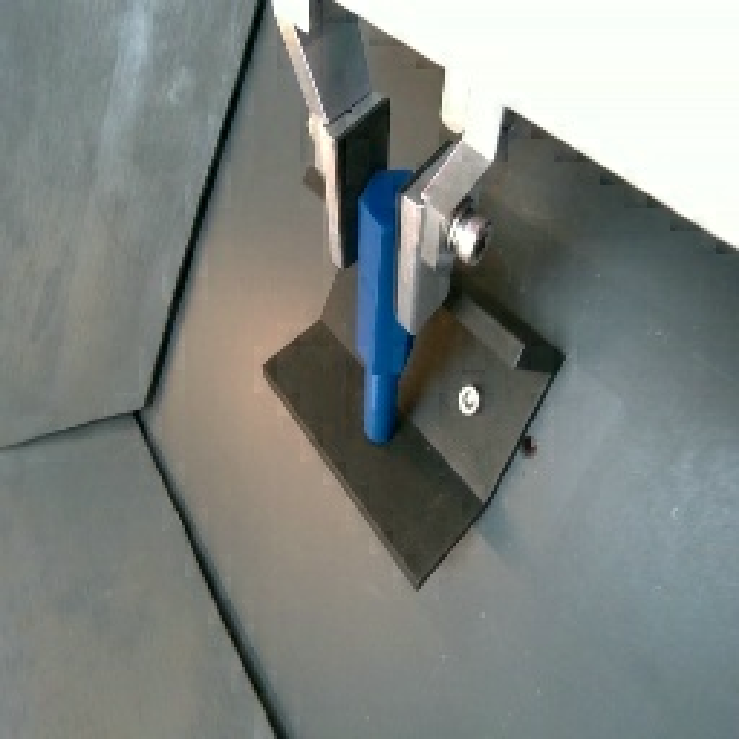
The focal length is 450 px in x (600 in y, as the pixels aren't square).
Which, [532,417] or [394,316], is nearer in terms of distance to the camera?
[394,316]

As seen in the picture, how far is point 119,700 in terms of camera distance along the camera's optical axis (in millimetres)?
291

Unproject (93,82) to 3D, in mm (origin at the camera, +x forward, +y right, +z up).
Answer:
(320, -192, 154)

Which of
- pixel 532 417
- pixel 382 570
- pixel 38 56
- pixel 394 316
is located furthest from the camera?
pixel 38 56

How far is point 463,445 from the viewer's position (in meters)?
0.200

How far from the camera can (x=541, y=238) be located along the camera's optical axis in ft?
0.616

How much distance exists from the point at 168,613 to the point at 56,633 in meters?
0.082

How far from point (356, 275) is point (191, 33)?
192mm

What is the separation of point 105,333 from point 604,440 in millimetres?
367

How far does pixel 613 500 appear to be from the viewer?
16.8 cm

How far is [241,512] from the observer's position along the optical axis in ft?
1.017

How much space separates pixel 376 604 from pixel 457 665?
4.8 cm

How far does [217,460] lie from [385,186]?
0.238 m

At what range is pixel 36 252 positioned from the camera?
35.4cm

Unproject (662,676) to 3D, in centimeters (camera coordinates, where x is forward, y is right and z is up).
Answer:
(15.7, 10.6, -8.1)

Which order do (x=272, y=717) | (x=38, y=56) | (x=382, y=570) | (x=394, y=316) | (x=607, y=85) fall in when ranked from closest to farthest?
(x=607, y=85) → (x=394, y=316) → (x=382, y=570) → (x=272, y=717) → (x=38, y=56)

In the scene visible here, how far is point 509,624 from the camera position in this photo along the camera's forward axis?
0.192m

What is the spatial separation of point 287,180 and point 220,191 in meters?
0.074

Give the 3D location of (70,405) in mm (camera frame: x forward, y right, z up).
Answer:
(388, -253, -24)

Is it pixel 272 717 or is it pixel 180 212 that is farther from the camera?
pixel 180 212

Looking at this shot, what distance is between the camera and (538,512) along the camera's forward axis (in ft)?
0.609

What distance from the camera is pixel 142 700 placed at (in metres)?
0.289

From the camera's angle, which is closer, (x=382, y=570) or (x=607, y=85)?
(x=607, y=85)
